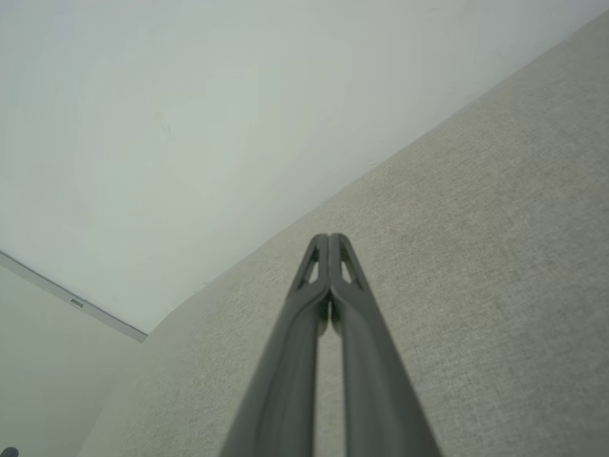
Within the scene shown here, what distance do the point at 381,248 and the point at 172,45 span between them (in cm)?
51.2

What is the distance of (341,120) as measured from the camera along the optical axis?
56.7 cm

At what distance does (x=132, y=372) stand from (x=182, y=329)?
15.8cm

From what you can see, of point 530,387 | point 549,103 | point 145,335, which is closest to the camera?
point 530,387

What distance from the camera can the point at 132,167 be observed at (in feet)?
2.299

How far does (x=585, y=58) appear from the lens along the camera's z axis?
26.2 centimetres

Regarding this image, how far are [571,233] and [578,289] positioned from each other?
0.037 metres

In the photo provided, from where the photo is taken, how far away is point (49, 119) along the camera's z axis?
658 millimetres

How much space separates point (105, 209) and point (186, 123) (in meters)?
0.342

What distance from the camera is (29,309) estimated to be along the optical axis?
3.023ft

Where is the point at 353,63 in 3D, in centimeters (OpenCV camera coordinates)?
(8.2, -27.4, 50.8)

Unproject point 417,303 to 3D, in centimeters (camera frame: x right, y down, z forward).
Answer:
(7.9, 5.2, 21.3)

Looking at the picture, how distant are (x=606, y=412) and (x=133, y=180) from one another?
80.9cm

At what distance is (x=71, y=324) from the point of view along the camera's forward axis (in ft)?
3.226

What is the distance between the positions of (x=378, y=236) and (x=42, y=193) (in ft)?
2.840

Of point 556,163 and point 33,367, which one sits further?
point 33,367

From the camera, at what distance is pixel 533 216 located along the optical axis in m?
0.191

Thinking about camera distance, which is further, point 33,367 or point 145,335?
point 145,335

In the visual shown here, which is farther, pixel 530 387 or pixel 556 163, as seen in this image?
pixel 556 163

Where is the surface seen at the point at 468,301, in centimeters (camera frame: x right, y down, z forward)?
(10.2, 4.5, 18.6)

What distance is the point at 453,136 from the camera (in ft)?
1.099

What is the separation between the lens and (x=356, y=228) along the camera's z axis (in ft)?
1.111

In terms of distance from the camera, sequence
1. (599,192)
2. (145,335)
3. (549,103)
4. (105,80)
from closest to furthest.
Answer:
(599,192)
(549,103)
(105,80)
(145,335)
